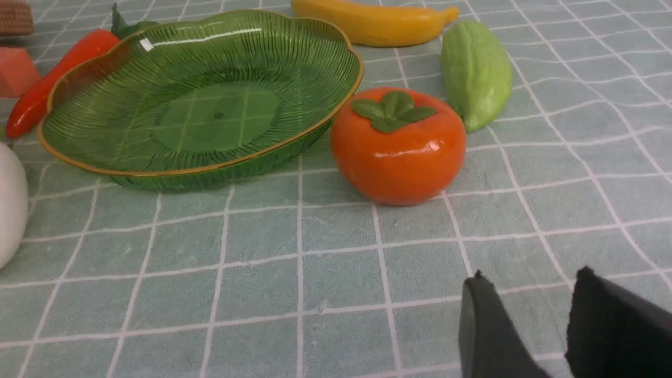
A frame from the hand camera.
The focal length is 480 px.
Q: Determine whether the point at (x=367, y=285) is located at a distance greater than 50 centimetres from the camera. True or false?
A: false
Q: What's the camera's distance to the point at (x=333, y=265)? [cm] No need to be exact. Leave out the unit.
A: 28
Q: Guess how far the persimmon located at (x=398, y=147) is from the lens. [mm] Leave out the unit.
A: 273
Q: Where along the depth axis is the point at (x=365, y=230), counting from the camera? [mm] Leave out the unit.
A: 298
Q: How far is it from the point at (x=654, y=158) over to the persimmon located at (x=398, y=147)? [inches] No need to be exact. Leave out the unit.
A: 7
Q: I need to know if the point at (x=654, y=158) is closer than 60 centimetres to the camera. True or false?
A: true
